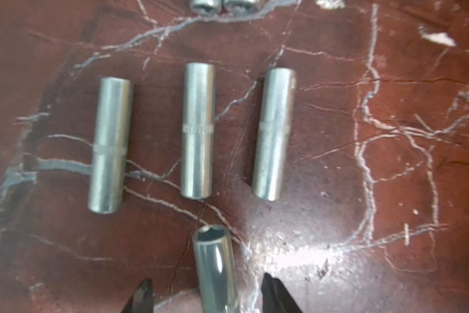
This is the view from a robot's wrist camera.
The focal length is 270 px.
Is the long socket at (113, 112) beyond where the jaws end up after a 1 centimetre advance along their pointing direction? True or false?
True
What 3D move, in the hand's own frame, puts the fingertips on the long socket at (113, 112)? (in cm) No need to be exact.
left: 3, up: 5, forward: 3
